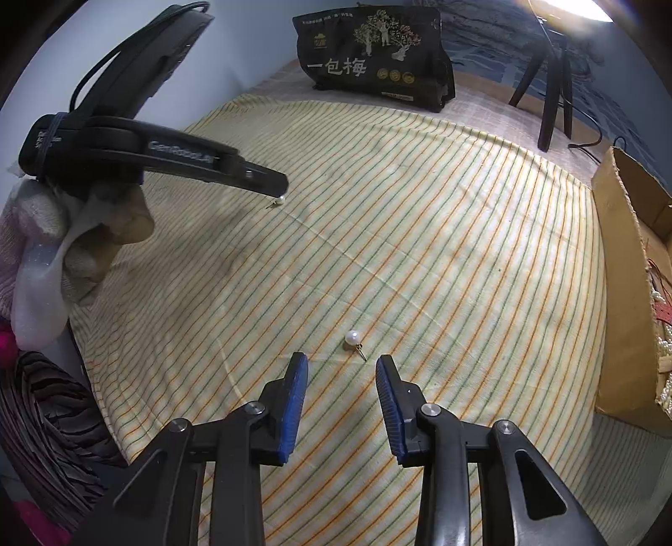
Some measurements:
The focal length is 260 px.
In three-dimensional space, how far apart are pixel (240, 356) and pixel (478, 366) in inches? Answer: It's about 6.0 inches.
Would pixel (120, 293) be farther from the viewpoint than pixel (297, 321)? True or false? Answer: true
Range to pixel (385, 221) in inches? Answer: Somewhere near 7.3 inches.
